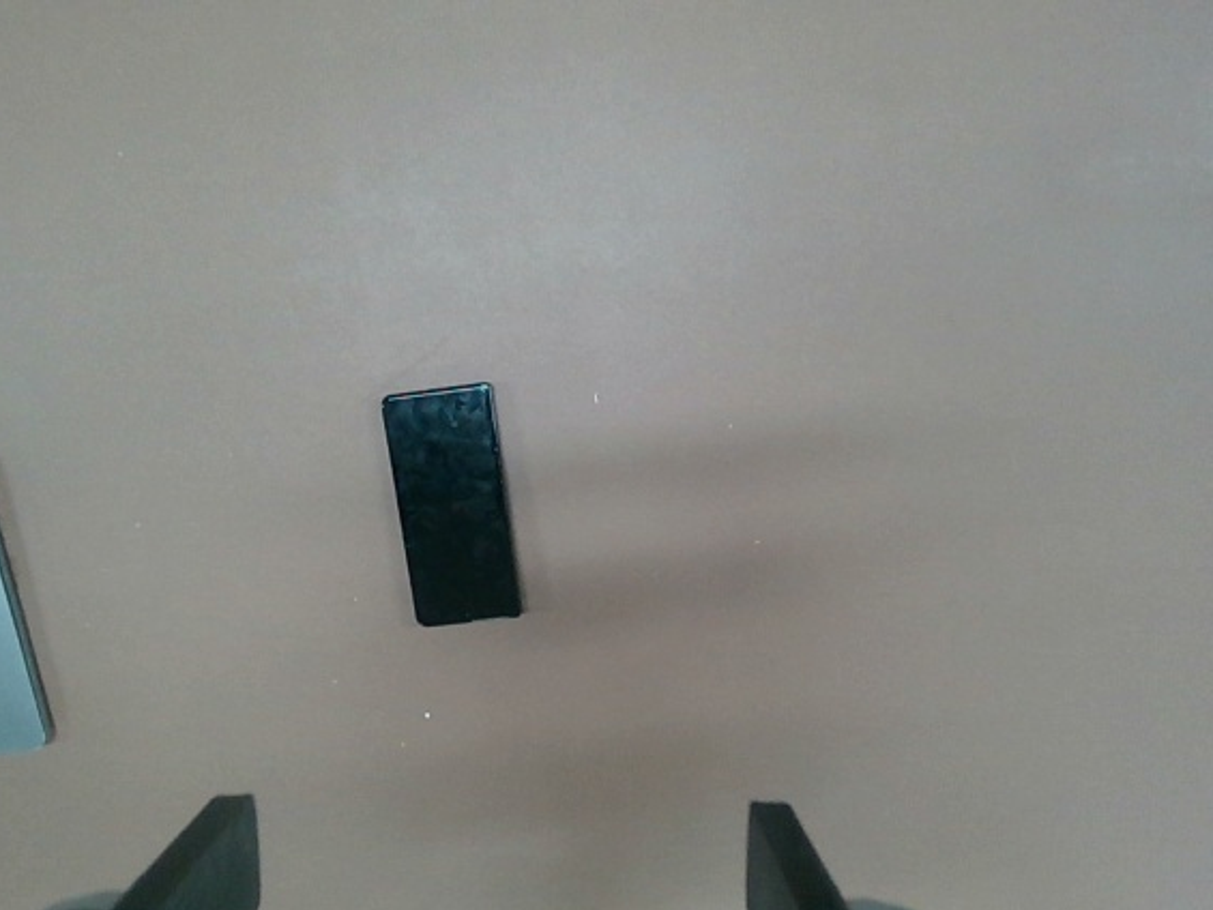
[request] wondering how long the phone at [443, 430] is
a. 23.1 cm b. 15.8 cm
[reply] b
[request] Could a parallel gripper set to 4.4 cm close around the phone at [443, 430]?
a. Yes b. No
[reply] b
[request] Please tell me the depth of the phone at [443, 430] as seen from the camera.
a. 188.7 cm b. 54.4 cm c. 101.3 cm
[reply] b
